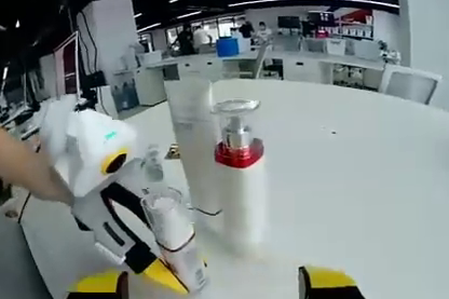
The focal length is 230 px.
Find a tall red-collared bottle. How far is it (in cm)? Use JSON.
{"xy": [241, 176], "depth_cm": 19.5}
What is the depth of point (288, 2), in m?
3.972
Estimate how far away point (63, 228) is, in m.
0.329
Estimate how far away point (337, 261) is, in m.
0.218
